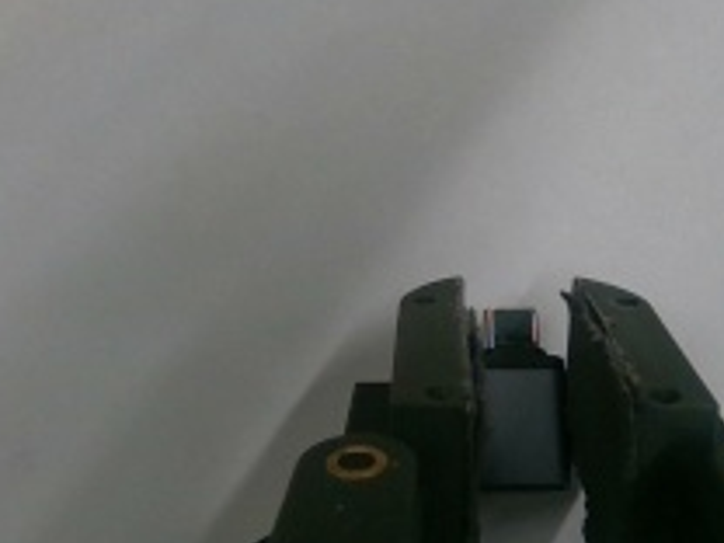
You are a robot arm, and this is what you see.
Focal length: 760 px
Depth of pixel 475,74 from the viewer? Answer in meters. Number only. 0.139
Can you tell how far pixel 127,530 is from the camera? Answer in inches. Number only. 4.3
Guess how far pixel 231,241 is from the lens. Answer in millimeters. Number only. 127
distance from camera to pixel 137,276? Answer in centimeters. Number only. 12.6
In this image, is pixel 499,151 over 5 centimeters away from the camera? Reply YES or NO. YES.
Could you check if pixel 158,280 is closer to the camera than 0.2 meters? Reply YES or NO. YES.
